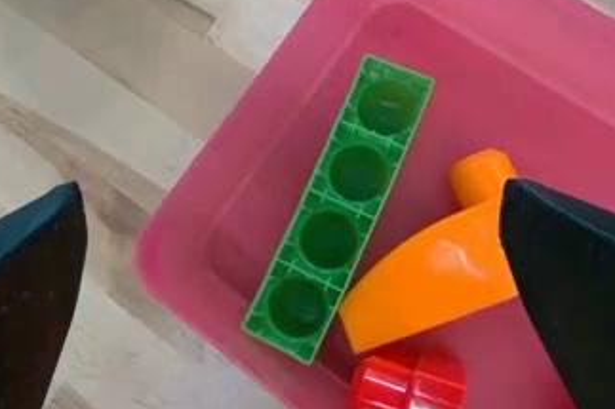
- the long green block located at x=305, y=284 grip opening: 31 mm
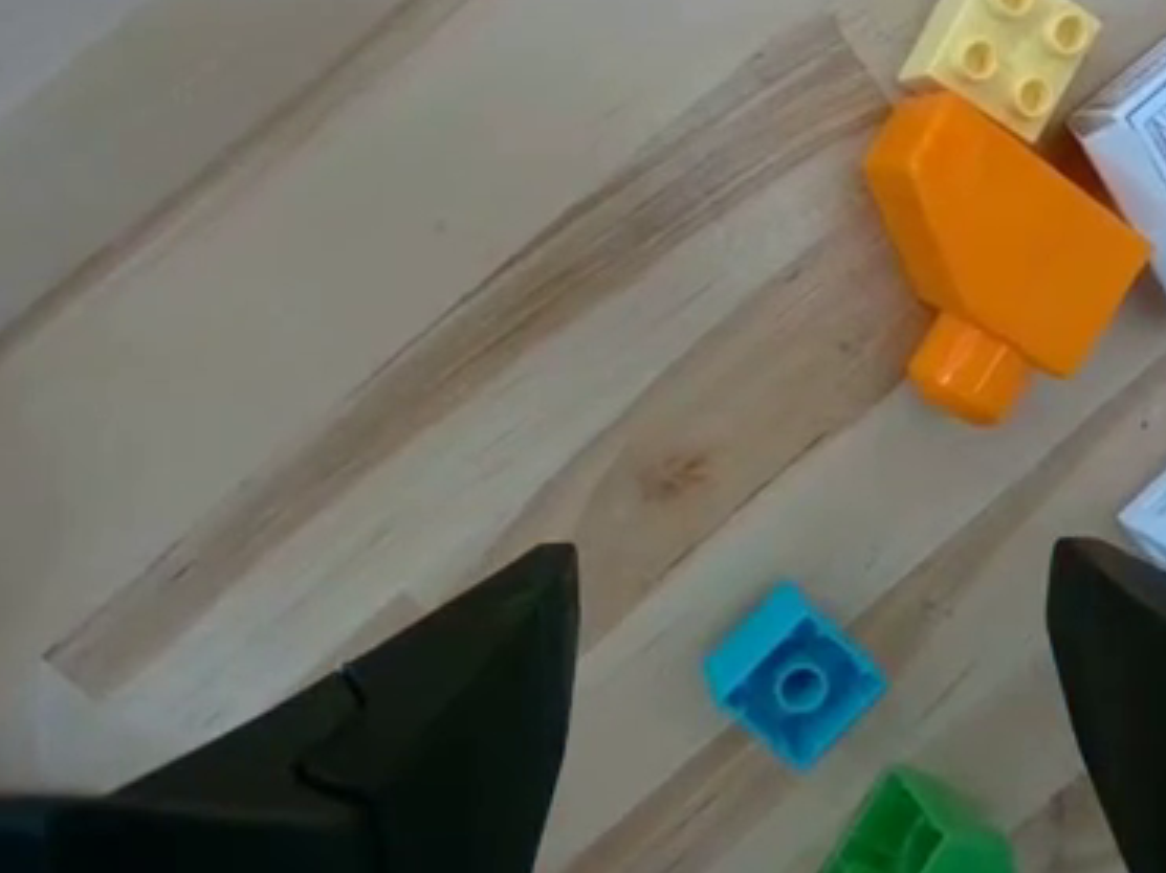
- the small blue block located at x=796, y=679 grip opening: 37 mm
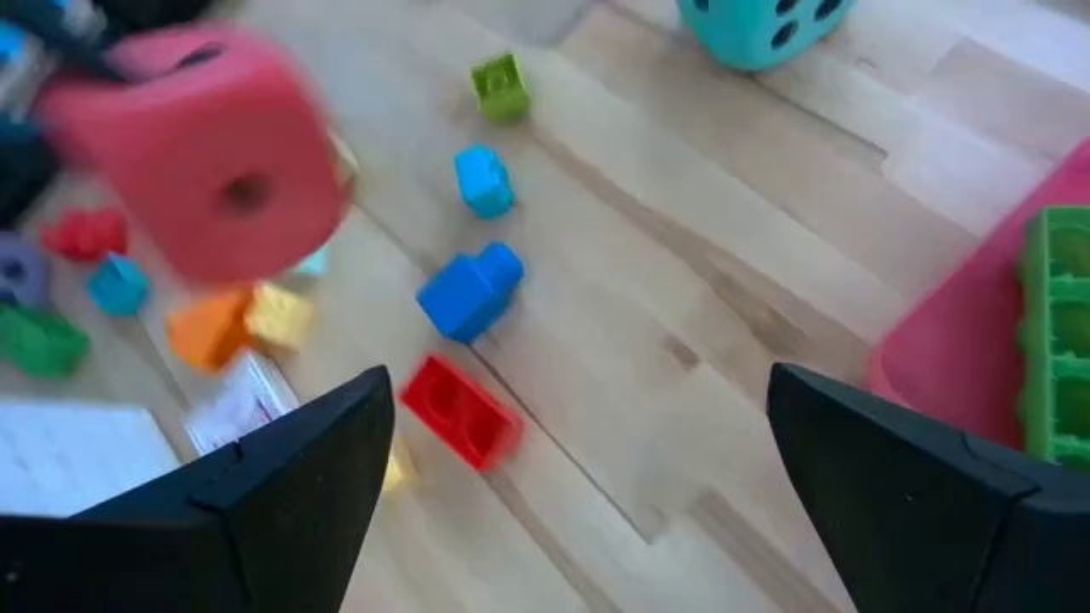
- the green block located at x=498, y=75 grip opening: 30 mm
